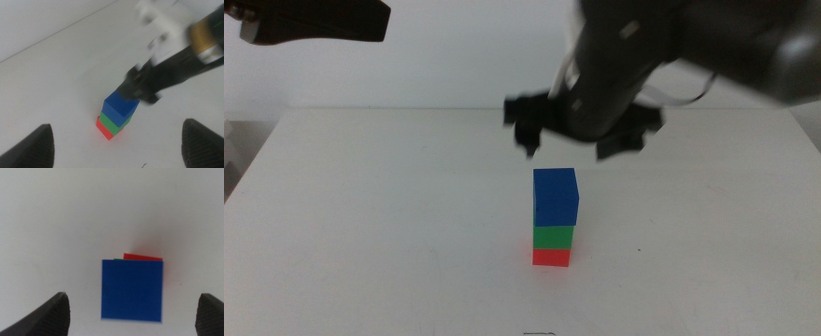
**distance pixel (99, 327) and the blue cube located at (132, 290)
A) 6.3 inches
B) 1.3 inches
C) 2.9 inches
D) 0.6 inches**
A)

**depth from camera for the blue cube located at (132, 290)
A) 3.9 inches
B) 7.2 inches
C) 2.2 inches**
B)

**How far off is pixel (81, 246) from whoever took this picture?
A) 13.2 inches
B) 25.7 inches
C) 50.0 inches**
A)

